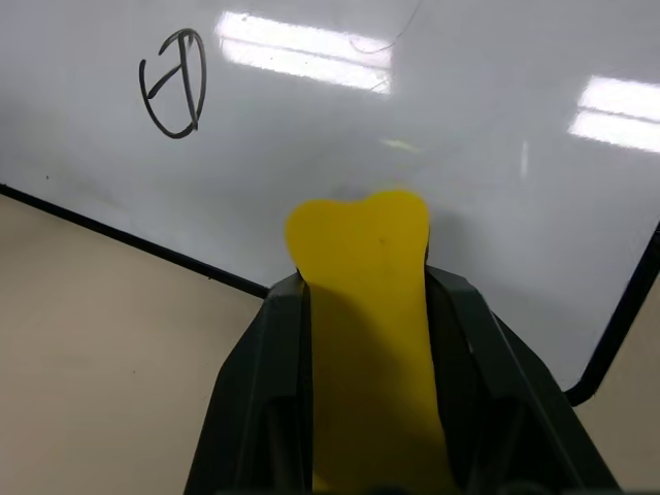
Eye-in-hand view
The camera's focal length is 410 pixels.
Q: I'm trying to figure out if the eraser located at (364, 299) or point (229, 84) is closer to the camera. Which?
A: The eraser located at (364, 299)
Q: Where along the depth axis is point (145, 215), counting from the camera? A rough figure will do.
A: About 16 centimetres
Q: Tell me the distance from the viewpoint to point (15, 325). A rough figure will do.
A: About 16 centimetres
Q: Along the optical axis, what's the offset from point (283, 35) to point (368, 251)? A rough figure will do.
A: About -4 centimetres
